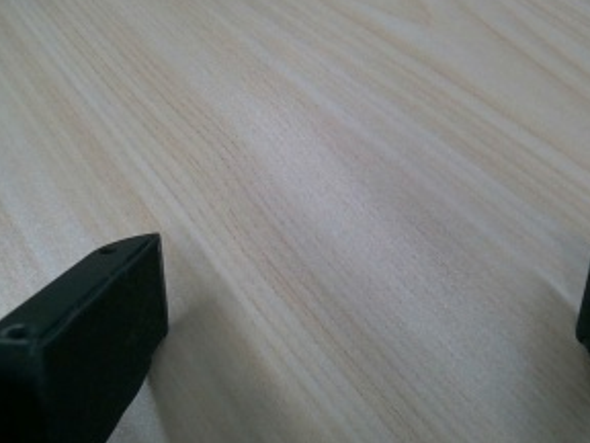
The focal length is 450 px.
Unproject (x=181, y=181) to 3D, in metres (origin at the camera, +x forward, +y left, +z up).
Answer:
(0.119, 0.029, 0.010)

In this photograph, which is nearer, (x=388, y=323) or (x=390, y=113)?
(x=388, y=323)

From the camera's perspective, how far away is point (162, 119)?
0.422ft

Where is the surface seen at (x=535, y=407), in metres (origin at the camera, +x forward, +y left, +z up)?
(0.087, -0.049, -0.038)

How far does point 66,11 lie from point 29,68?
0.03 meters

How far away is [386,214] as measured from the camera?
0.11m

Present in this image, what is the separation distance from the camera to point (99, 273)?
7.0 cm

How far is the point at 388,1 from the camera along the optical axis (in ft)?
0.48

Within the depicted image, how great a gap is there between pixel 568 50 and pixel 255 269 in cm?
11.8

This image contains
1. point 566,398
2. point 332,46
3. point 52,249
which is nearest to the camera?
point 566,398

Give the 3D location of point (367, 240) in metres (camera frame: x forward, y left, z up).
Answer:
(0.107, -0.018, -0.005)

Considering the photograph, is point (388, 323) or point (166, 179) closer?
point (388, 323)

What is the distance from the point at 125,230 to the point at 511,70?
11.8 centimetres

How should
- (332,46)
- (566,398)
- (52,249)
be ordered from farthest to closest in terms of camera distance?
(332,46) > (52,249) > (566,398)

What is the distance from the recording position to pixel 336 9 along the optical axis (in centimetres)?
14.6

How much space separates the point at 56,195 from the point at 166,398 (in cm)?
6.1

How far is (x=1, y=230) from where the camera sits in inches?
4.55

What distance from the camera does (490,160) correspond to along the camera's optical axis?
0.12 meters

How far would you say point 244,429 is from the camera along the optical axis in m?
0.09

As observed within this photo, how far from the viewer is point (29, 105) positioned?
135mm

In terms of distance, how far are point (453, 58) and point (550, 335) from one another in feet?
0.28

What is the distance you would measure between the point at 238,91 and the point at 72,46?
0.190 feet

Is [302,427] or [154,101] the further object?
[154,101]
